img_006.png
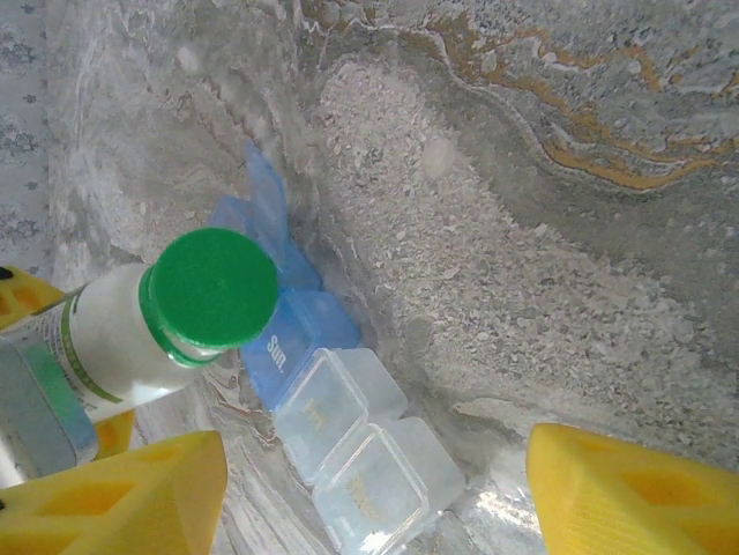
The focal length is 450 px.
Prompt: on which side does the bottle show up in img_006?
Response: left

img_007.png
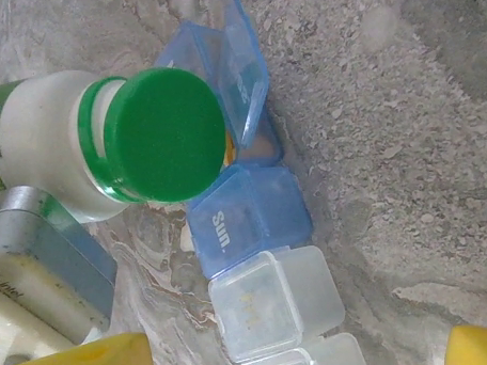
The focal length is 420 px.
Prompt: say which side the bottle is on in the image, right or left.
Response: left

